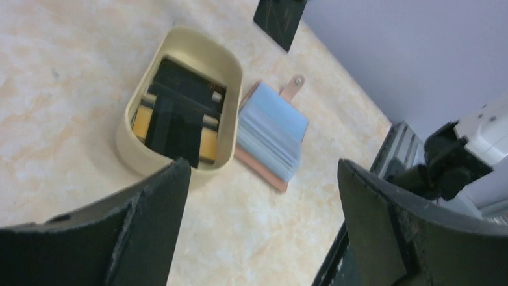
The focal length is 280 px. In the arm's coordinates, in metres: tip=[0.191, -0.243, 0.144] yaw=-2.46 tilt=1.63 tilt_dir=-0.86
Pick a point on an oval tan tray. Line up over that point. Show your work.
Oval tan tray: pixel (188, 47)
Spot straight below the gripper: (174, 247)
Gap right in the picture ≈ -0.046 m, after correcting for the viewing angle (in raw pixels, the point is right of the landing spot)
Gap up in the picture ≈ 0.229 m
Picture right, in the arm's axes = (cos(yaw), sin(yaw)) = (cos(-2.46), sin(-2.46)) = (-0.777, -0.630)
Picture up, in the arm's axes = (-sin(yaw), cos(yaw)) = (0.630, -0.777)
Move = gap right · picture right + gap up · picture up = -0.046 · (-0.777, -0.630) + 0.229 · (0.630, -0.777) = (0.180, -0.149) m
Target = tip + move = (0.191, -0.243) + (0.180, -0.149) = (0.371, -0.392) m
Distance to move = √(0.180² + (-0.149)²) = 0.234 m
Lined up before the move (within 0.02 m)? 0.234 ≥ 0.02, so no
